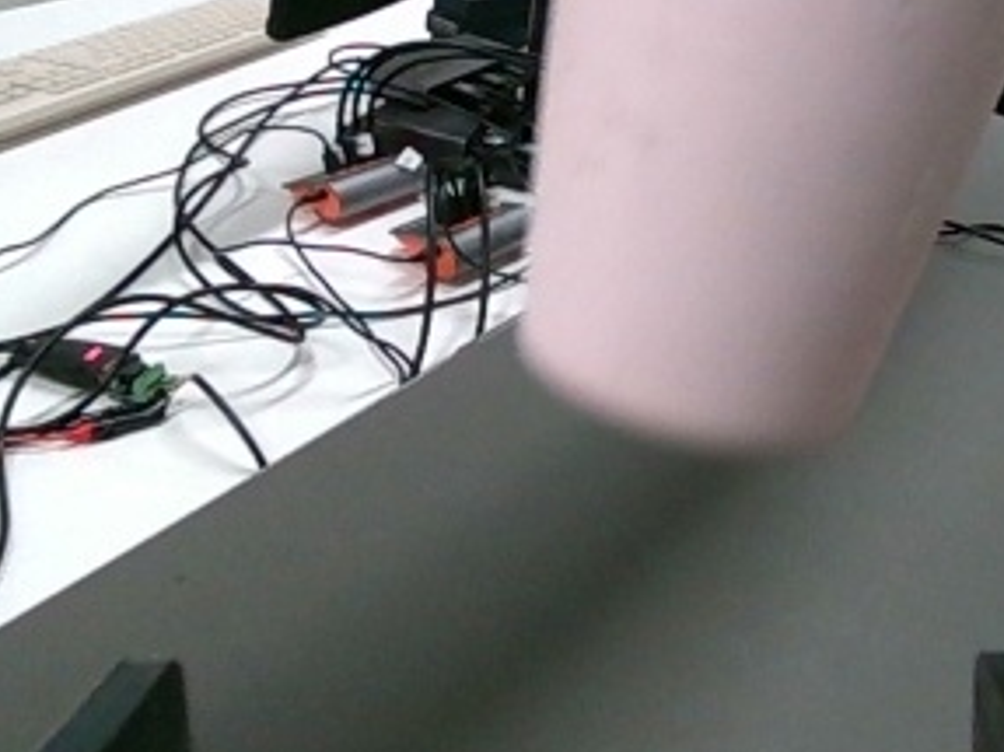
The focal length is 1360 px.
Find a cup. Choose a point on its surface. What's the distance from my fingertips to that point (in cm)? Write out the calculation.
Where the fingertips would meet: at (588, 743), depth ≈ 16.4 cm
Cup: at (781, 50), depth ≈ 20.1 cm
Ahead = object depth - fingertip depth = 20.1 - 16.4 = 3.7 cm
Right of the fingertips ≈ 2.6 cm
Down from the fingertips ≈ -8.9 cm
Total distance = √(ahead² + right² + down²) = √(3.7² + 2.6² + (-8.9)²) = 10.0 cm
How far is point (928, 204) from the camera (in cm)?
22.1
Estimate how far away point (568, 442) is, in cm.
79.2
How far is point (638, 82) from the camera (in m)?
0.210
